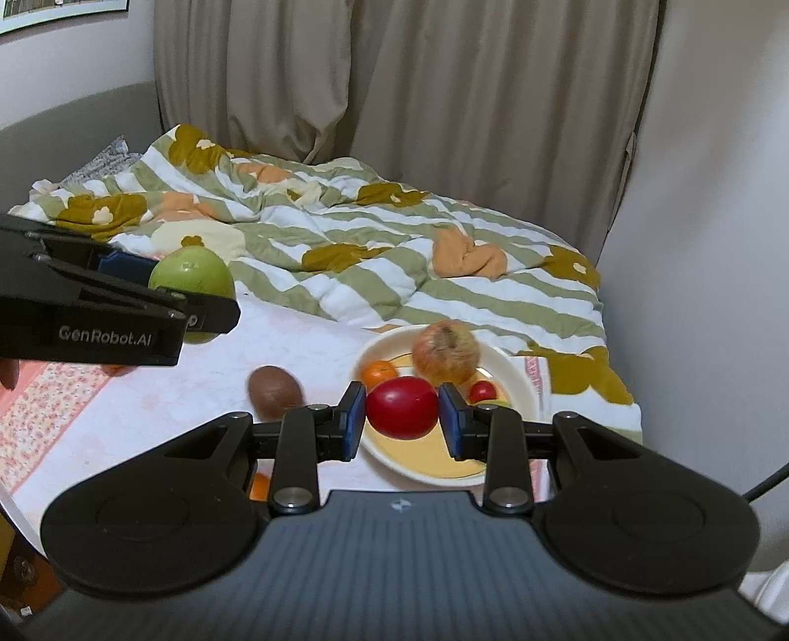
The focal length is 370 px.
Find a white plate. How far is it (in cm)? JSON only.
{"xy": [518, 380], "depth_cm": 38.7}
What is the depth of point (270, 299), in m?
0.753
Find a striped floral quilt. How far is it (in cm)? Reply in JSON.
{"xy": [345, 247], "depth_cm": 90.6}
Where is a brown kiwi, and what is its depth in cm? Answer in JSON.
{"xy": [274, 392], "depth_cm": 31.8}
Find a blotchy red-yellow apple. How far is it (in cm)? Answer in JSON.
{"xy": [447, 350], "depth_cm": 35.9}
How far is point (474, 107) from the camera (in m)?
1.217
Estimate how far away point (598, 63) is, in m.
0.965
